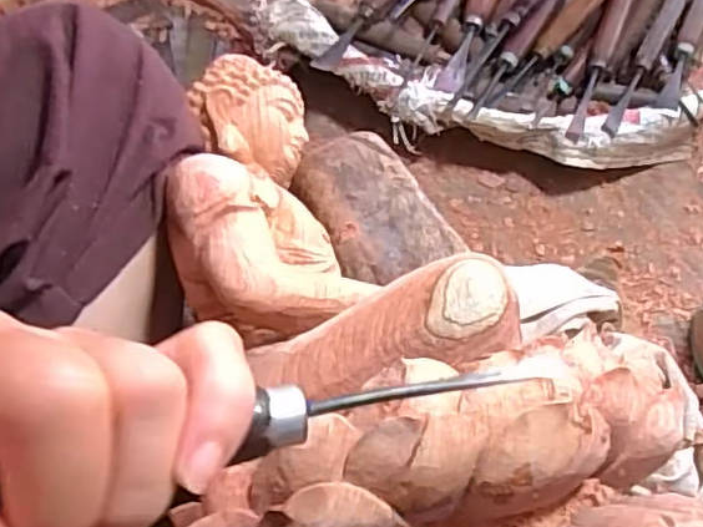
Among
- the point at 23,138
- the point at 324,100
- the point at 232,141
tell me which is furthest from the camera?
the point at 324,100

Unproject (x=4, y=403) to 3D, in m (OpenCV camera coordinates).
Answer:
(-0.059, 0.024, 0.134)

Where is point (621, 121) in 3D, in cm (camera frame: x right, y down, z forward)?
(21.6, -11.3, 54.0)

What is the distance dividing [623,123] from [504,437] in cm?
38.4

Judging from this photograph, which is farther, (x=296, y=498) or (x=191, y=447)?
(x=296, y=498)

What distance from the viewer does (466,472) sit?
24.0 cm

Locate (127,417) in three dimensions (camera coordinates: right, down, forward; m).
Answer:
(-0.043, 0.030, 0.147)

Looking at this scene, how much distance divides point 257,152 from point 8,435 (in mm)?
301

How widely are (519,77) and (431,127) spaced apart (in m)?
0.090

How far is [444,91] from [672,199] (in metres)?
0.220

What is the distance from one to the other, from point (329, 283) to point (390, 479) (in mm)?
110

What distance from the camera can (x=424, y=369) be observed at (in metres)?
0.249

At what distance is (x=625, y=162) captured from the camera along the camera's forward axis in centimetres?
56.5

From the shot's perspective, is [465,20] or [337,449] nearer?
[337,449]

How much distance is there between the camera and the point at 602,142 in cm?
54.3

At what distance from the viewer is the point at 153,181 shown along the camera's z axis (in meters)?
0.375

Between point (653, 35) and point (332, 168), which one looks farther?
point (653, 35)

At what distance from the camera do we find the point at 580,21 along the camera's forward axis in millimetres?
592

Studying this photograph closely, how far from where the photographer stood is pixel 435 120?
1.866 ft

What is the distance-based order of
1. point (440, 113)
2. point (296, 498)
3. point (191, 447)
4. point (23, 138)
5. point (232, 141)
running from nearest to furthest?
1. point (191, 447)
2. point (296, 498)
3. point (23, 138)
4. point (232, 141)
5. point (440, 113)

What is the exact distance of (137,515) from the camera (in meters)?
0.151

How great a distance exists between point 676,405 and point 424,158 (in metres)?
0.358

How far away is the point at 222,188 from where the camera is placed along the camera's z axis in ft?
1.132
